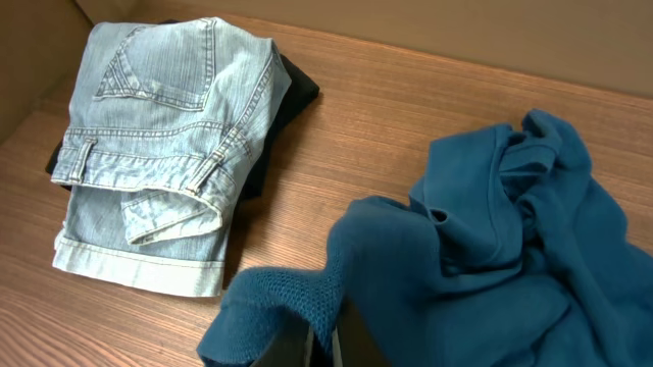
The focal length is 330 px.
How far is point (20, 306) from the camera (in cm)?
35.7
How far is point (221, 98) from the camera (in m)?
0.36
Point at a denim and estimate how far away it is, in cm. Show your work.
Pixel: (182, 85)
Opposite edges: (128, 284), (199, 19)
Apparent span = √((199 - 128)² + (284 - 19)²) = 274 px
Physical span ≈ 29.5 cm
Depth = focal length · physical span / apparent span = 330 · 29.5 / 274 = 35.5 cm
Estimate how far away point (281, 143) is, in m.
0.44
